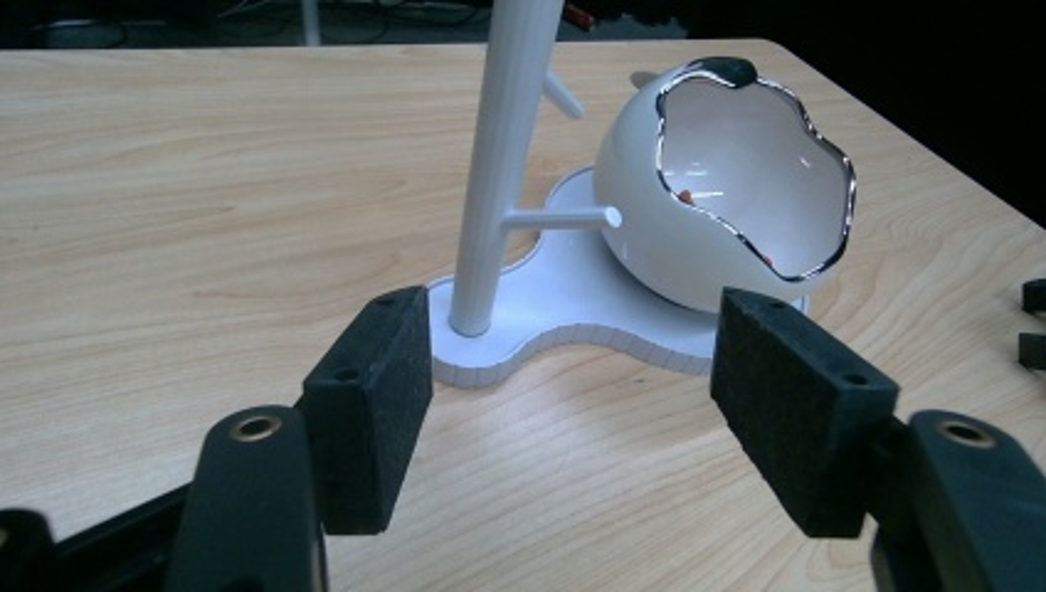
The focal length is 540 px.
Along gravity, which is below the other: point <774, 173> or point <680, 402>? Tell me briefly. The one that's lower is point <680, 402>.
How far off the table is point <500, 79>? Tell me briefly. Relative to the table, the height of point <500, 79> is 5.4 inches.
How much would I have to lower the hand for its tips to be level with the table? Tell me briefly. The fingertips are 5.1 inches off the table.
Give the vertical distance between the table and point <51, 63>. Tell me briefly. Relative to the table, the height of point <51, 63> is 0.0 inches.
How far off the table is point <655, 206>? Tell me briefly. Measured up from the table, point <655, 206> is at 3.2 inches.
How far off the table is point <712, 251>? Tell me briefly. Relative to the table, the height of point <712, 251> is 3.0 inches.
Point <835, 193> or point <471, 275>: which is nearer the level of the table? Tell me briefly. Of point <835, 193> and point <471, 275>, point <471, 275> is lower.
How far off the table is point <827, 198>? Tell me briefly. Point <827, 198> is 2.8 inches above the table.
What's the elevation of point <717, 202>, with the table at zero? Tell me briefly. Point <717, 202> is 1.5 inches above the table.
